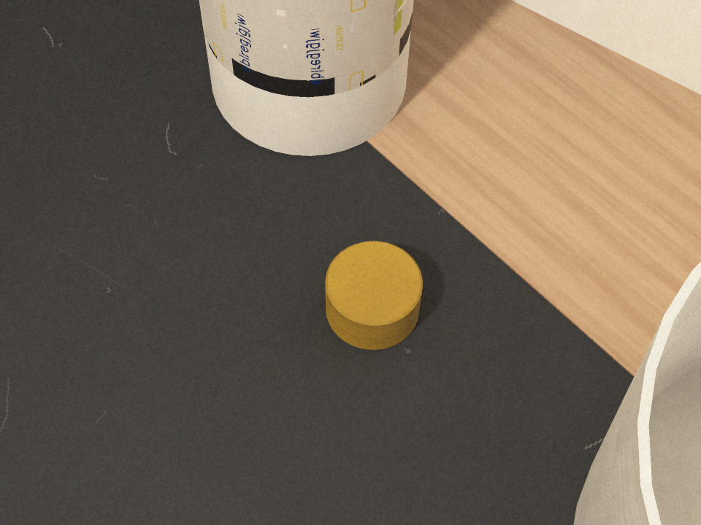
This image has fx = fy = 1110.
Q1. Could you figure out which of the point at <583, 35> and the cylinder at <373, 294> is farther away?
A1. point at <583, 35>

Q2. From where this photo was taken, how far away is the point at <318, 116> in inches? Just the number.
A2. 18.0

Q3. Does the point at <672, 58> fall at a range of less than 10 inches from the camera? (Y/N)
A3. N

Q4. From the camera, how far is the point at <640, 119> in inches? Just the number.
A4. 19.4

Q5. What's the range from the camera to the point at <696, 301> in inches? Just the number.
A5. 13.5

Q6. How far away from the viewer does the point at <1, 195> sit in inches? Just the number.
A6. 18.5

